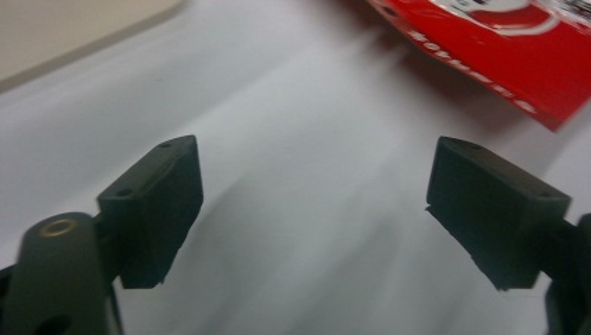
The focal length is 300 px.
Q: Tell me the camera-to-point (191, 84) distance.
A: I'd estimate 151 millimeters.
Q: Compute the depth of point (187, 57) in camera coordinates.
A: I'd say 157 millimeters.
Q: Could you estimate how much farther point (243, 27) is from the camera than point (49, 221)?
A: Around 103 millimeters deeper.
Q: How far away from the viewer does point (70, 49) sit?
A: Point (70, 49) sits about 142 millimeters away.
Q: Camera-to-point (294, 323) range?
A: It's 118 millimeters away.
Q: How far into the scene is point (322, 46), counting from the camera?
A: 174 millimeters, roughly.
